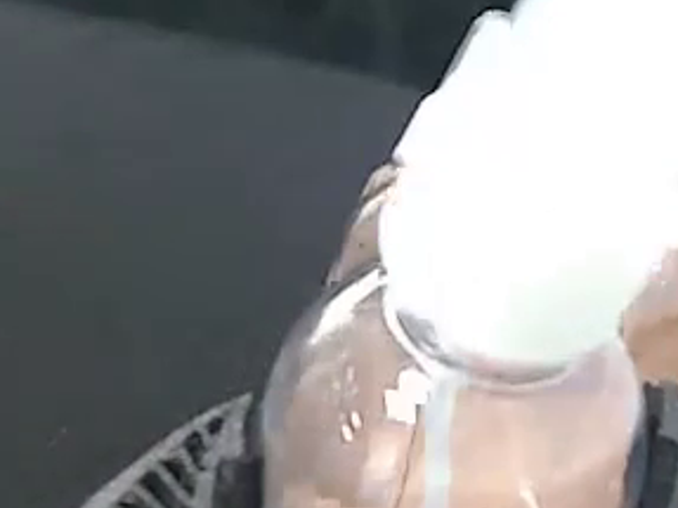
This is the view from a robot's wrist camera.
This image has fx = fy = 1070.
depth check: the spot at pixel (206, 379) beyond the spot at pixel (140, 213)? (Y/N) N
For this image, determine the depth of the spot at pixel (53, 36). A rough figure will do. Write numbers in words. Nineteen inches
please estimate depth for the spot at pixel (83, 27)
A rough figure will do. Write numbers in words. Nineteen inches
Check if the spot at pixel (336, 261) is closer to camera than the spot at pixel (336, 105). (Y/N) Y
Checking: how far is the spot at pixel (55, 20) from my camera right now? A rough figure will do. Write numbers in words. Nineteen inches
